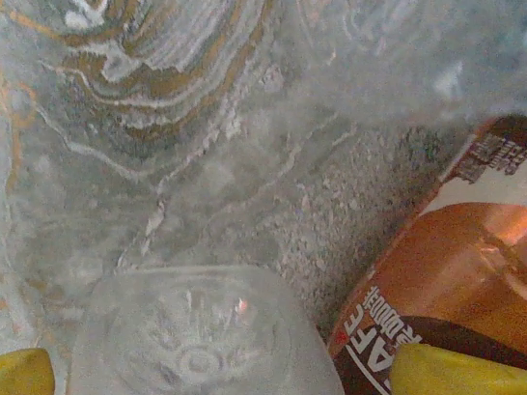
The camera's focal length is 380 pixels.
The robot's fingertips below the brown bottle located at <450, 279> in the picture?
yes
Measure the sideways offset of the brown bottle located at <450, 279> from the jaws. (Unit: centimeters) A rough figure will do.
right: 5
